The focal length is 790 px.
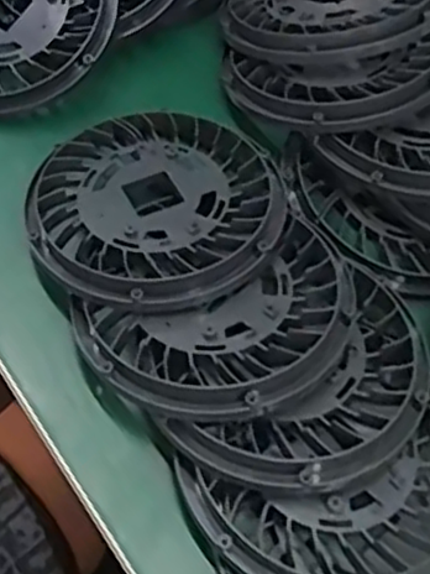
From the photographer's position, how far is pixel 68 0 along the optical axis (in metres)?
0.452

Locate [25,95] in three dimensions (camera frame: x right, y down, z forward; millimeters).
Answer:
(-109, -109, 436)

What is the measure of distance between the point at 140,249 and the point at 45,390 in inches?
3.23

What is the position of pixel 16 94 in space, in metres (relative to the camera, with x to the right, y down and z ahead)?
(-0.114, -0.110, 0.435)

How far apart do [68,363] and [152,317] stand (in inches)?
2.02

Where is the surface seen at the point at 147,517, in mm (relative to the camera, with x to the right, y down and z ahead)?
(-33, 104, 382)

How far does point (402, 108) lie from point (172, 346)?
18.4cm

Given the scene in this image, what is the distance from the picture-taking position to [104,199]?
1.348 feet

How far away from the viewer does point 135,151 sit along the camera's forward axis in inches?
17.08

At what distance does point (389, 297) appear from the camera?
405mm

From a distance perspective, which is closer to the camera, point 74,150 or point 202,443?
point 202,443

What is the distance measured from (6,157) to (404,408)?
0.246 m

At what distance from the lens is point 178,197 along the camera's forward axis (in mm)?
414

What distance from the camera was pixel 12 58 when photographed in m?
0.447

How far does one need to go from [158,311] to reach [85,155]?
0.363ft

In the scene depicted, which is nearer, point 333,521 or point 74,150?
point 333,521

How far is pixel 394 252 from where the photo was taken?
45.1 centimetres

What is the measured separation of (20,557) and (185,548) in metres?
0.150

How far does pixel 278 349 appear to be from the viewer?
36.8 centimetres

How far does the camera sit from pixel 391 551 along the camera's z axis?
355 millimetres
